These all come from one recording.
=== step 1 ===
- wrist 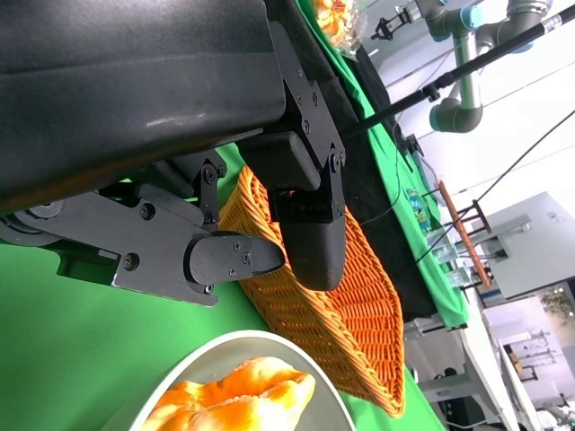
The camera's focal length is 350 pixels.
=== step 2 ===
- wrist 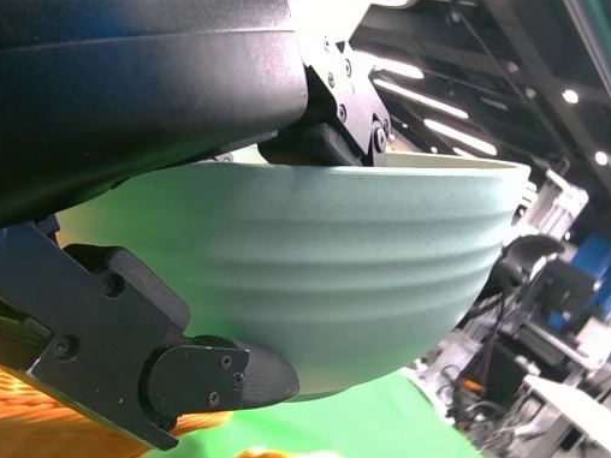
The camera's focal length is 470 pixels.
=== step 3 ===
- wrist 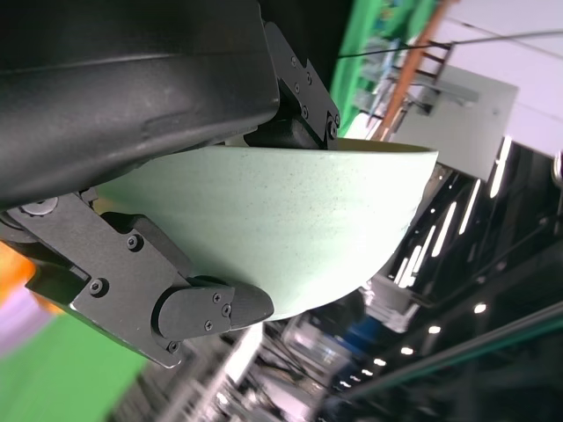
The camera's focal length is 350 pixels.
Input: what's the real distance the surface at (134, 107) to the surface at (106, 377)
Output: 688 mm
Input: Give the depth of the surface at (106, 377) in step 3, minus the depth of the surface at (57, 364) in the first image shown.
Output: 412 mm
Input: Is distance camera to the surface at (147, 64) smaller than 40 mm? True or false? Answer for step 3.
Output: false
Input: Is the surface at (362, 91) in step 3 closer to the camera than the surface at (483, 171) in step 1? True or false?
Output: true
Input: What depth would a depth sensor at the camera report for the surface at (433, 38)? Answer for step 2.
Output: 5018 mm
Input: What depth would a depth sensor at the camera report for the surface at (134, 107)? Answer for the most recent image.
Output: 66 mm
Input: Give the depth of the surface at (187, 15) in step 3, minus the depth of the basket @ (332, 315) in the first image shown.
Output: -226 mm
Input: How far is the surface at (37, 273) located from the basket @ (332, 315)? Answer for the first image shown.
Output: 214 mm
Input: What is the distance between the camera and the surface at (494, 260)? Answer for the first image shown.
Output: 1355 mm
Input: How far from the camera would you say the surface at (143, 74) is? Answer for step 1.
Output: 65 mm
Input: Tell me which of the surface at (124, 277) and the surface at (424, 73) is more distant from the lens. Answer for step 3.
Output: the surface at (424, 73)
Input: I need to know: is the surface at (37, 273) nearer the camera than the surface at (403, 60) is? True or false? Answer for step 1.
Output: true
